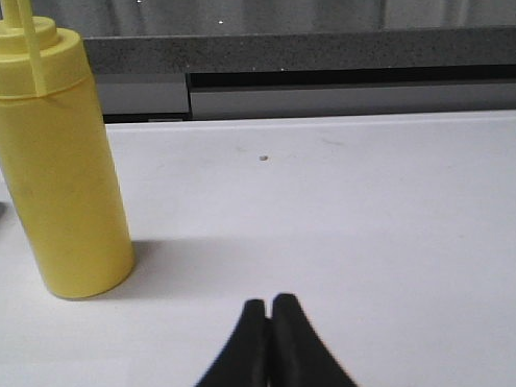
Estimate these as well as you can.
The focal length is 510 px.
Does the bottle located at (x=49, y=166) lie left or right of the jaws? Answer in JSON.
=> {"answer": "left"}
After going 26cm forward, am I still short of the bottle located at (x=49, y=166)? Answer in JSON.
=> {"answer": false}
